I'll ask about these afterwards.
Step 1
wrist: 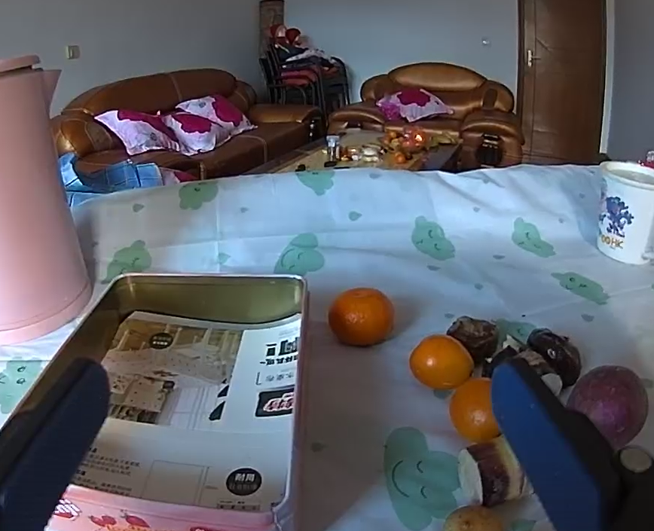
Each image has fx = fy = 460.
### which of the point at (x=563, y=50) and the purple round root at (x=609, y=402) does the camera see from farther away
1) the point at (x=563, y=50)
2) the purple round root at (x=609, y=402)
1) the point at (x=563, y=50)

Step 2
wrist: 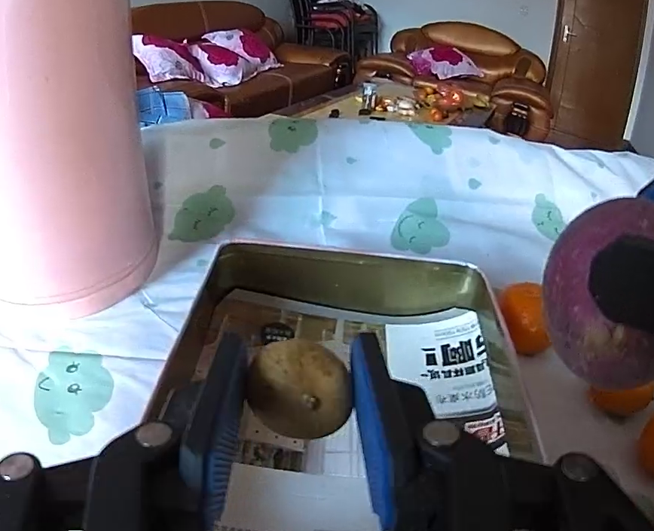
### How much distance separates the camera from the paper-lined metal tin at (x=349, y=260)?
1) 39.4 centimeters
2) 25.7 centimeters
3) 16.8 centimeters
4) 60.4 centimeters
2) 25.7 centimeters

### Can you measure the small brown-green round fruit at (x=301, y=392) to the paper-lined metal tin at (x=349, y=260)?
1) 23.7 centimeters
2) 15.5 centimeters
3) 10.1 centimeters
2) 15.5 centimeters

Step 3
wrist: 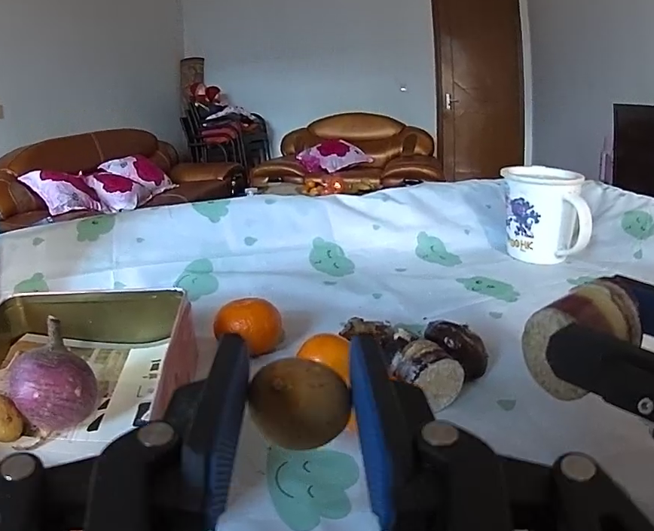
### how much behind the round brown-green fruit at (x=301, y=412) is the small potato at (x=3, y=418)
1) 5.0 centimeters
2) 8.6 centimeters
2) 8.6 centimeters

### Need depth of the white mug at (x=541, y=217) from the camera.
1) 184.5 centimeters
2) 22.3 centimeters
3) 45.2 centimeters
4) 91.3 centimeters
3) 45.2 centimeters

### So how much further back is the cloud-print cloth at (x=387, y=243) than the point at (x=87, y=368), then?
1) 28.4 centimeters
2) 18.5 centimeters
1) 28.4 centimeters

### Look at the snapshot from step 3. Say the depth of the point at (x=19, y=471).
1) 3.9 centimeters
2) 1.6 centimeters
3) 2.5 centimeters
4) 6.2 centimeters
4) 6.2 centimeters

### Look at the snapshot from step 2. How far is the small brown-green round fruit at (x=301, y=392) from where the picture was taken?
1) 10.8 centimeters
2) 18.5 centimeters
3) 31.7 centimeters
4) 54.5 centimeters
1) 10.8 centimeters

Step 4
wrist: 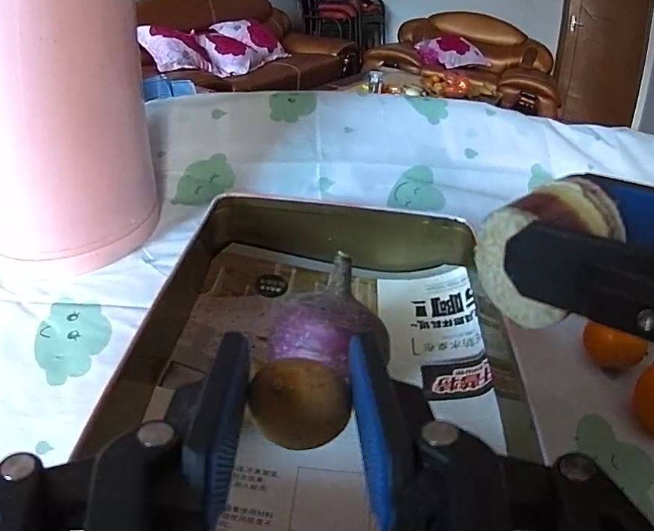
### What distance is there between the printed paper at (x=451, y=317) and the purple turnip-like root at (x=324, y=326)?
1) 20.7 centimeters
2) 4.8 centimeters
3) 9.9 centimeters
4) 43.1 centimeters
3) 9.9 centimeters

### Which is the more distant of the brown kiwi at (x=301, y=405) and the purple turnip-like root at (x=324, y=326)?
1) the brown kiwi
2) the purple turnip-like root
2) the purple turnip-like root

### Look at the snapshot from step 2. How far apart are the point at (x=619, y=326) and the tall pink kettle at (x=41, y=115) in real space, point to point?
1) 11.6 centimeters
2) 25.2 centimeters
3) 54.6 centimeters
2) 25.2 centimeters

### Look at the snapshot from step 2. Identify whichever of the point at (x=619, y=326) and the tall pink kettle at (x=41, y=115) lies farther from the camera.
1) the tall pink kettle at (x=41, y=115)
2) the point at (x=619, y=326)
1) the tall pink kettle at (x=41, y=115)

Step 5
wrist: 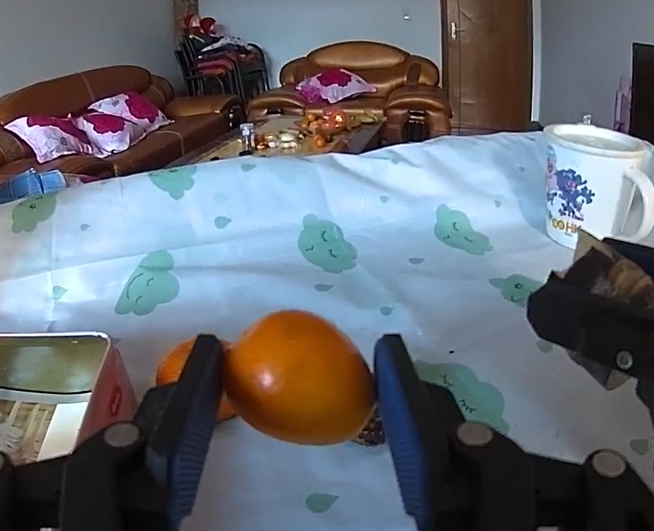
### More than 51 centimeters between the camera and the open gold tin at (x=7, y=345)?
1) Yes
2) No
2) No

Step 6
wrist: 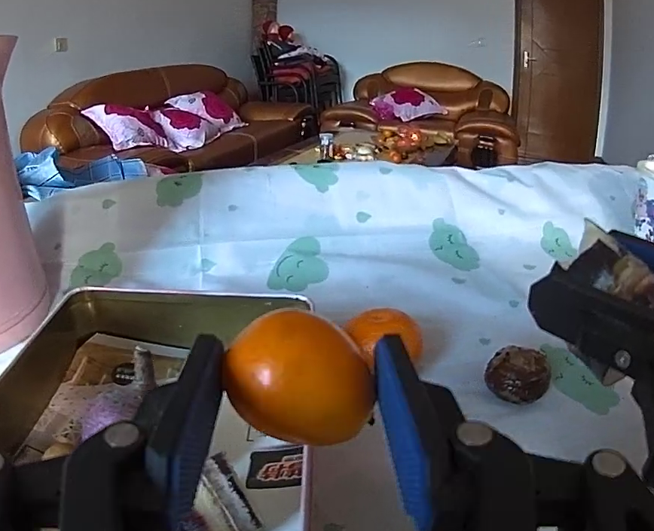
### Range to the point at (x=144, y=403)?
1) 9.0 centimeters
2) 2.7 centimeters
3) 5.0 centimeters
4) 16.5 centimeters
1) 9.0 centimeters

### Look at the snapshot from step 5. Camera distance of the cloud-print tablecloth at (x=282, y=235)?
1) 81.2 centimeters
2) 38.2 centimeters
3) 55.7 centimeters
2) 38.2 centimeters

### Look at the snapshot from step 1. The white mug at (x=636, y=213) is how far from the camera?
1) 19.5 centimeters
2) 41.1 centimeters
2) 41.1 centimeters

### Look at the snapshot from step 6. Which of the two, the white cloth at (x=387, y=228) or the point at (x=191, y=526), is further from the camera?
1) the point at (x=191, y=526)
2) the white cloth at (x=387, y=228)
2) the white cloth at (x=387, y=228)

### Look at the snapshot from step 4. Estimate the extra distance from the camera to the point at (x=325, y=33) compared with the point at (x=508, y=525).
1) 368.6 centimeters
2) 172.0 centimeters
1) 368.6 centimeters

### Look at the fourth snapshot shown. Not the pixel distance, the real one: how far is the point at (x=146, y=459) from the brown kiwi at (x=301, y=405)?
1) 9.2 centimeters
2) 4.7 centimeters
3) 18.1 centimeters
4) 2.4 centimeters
2) 4.7 centimeters

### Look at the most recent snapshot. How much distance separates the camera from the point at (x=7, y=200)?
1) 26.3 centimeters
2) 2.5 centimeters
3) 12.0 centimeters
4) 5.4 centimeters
1) 26.3 centimeters

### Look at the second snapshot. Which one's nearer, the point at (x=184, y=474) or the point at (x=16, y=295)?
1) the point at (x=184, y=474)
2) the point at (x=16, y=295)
1) the point at (x=184, y=474)

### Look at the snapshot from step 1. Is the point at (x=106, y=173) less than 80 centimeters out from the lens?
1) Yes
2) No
2) No

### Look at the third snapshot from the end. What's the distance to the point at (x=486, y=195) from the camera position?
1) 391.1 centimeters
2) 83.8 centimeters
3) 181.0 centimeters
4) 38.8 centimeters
4) 38.8 centimeters

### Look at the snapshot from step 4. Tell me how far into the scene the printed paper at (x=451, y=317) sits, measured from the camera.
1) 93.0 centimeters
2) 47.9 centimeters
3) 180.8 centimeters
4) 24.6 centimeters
4) 24.6 centimeters

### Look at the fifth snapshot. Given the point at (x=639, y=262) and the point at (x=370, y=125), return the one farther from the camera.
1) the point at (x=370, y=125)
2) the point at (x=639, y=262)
1) the point at (x=370, y=125)

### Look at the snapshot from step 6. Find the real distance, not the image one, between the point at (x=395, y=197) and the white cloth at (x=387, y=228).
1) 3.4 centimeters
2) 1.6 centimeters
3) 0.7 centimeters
1) 3.4 centimeters

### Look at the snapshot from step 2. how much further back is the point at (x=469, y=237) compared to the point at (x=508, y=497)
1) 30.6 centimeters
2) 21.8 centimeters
1) 30.6 centimeters

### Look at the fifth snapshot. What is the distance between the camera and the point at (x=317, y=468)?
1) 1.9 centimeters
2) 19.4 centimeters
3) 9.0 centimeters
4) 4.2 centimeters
2) 19.4 centimeters

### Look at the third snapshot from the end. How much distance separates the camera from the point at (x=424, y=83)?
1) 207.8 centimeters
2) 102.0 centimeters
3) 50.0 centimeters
1) 207.8 centimeters

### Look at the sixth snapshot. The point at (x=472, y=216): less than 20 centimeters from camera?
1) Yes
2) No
2) No

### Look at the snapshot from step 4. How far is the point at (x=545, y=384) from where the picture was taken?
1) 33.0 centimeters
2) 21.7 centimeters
2) 21.7 centimeters

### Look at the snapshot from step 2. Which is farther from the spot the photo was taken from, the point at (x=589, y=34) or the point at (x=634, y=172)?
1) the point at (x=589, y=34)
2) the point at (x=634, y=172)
1) the point at (x=589, y=34)

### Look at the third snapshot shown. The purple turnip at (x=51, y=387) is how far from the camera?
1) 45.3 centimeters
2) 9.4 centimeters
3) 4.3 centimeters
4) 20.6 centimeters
4) 20.6 centimeters

